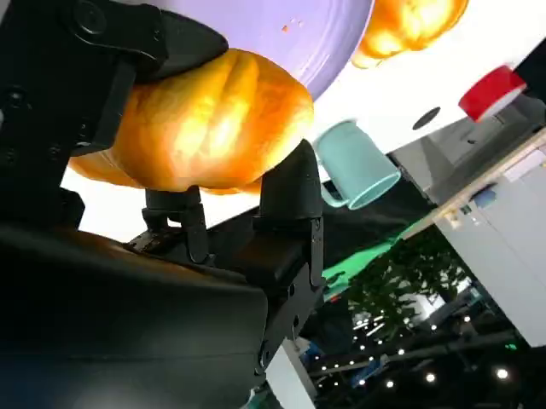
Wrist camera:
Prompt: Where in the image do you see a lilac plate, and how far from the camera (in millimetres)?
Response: (281, 35), 241 millimetres

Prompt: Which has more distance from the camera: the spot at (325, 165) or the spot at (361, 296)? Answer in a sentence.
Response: For the spot at (361, 296) versus the spot at (325, 165), the deeper object is the spot at (361, 296).

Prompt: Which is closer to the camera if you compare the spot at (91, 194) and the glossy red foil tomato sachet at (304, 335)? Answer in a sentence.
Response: I don't see the glossy red foil tomato sachet anywhere in the frame.

